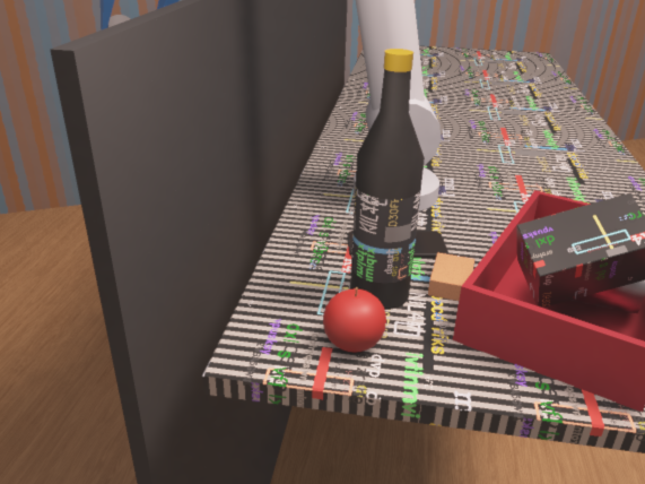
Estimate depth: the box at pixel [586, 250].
around 24.0 inches
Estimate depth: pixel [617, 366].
around 22.7 inches
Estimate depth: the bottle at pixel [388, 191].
around 25.3 inches
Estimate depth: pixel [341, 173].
around 42.7 inches
